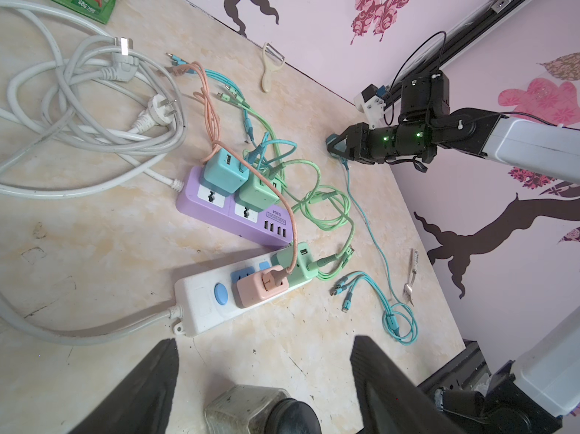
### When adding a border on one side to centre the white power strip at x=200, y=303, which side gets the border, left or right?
Left

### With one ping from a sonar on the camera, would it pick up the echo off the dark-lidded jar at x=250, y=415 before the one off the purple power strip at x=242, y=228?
Yes

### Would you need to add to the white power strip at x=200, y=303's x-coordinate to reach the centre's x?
Yes

